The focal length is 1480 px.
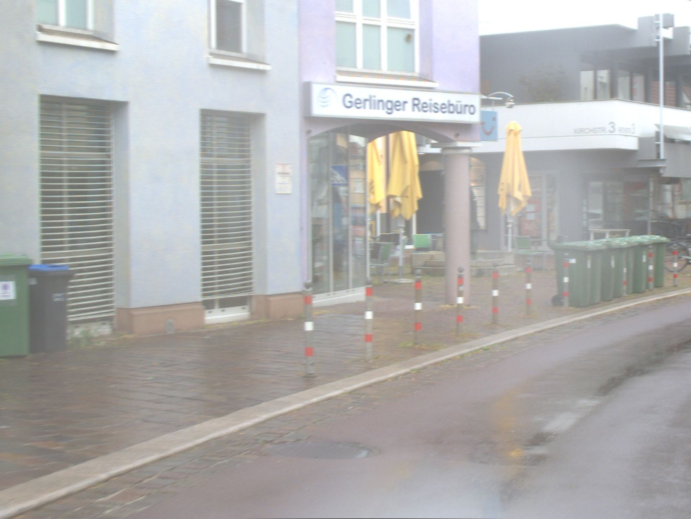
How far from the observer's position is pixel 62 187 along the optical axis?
1729 cm

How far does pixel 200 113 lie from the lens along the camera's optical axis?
18722 mm

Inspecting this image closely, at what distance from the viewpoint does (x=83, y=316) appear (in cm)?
1709

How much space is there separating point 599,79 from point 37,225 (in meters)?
33.7

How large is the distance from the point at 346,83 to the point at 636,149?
23.7 meters

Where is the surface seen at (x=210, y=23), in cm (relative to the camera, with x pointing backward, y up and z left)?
(-1886, 298, 172)

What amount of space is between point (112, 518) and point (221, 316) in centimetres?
1191

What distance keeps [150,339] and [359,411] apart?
5.98 m

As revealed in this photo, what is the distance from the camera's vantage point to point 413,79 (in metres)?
22.6

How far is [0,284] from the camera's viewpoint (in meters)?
15.1

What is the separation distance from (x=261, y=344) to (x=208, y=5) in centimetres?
471

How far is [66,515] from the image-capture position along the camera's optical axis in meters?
7.65

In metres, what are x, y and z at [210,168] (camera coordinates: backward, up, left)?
(-18.95, 1.16, 1.73)

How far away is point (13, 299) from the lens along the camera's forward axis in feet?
49.6

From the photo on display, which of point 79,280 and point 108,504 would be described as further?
point 79,280

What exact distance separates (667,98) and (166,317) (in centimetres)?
3758

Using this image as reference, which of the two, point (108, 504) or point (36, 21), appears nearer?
point (108, 504)

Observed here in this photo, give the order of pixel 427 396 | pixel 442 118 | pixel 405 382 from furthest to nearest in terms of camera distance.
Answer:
pixel 442 118
pixel 405 382
pixel 427 396

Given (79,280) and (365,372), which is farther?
(79,280)

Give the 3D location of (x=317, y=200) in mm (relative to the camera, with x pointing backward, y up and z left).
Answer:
(-21484, 854, 407)

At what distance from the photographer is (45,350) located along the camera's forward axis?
1563 centimetres

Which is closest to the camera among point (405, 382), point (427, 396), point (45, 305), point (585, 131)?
point (427, 396)

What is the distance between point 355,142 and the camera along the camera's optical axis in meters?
24.5
